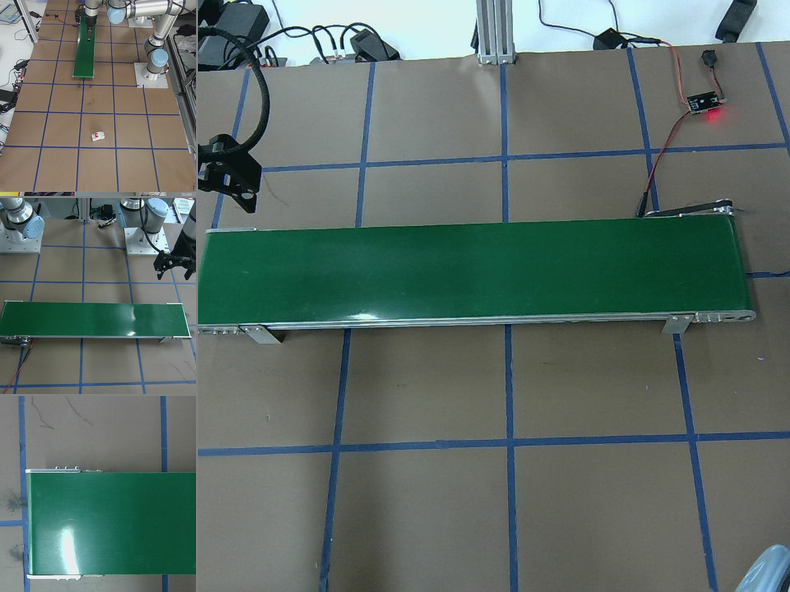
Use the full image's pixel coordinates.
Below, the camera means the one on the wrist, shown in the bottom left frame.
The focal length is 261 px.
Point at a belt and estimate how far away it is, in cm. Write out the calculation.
Pixel: (167, 523)
Edges: (164, 473), (164, 573)
Size in the image = 573 − 473 = 100 px
Real size ≈ 14.7 cm
Depth = focal length × real size ÷ size in the image = 261 × 14.7 ÷ 100 = 38.4 cm
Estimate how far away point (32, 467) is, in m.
0.450
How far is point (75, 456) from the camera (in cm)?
44.9
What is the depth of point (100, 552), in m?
0.384
